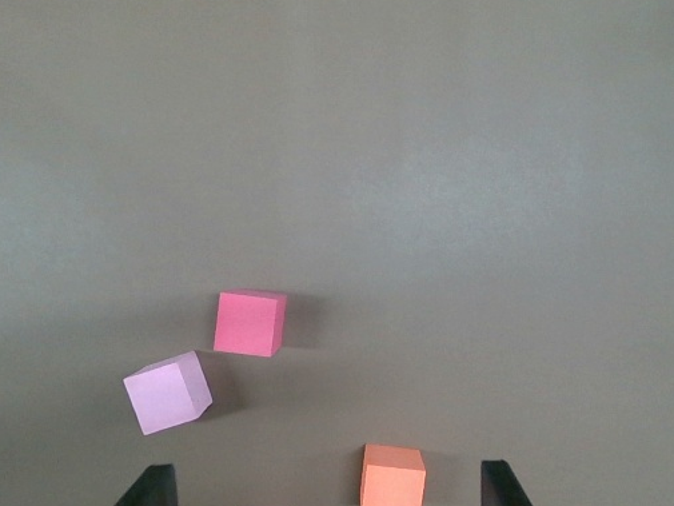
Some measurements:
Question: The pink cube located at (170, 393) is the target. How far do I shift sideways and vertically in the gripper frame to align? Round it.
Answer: Left: 18 cm and down: 10 cm

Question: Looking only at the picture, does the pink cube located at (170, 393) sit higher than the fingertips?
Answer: Yes

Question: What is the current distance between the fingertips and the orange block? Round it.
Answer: Roughly 40 cm

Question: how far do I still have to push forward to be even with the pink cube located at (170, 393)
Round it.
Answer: Roughly 36 cm

